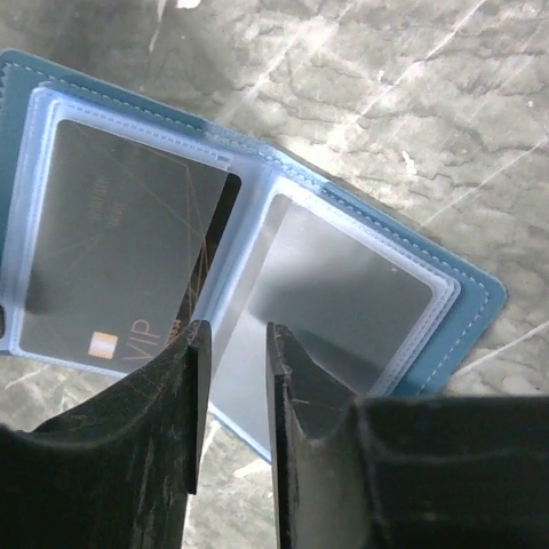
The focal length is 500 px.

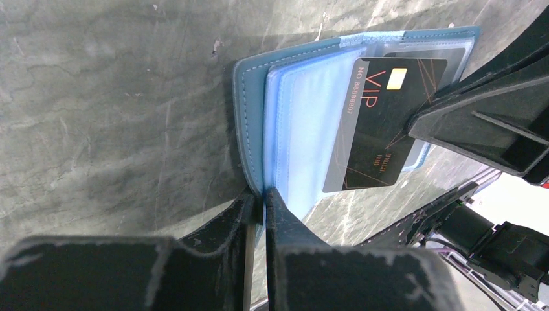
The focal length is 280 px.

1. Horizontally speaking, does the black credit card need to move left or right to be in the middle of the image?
left
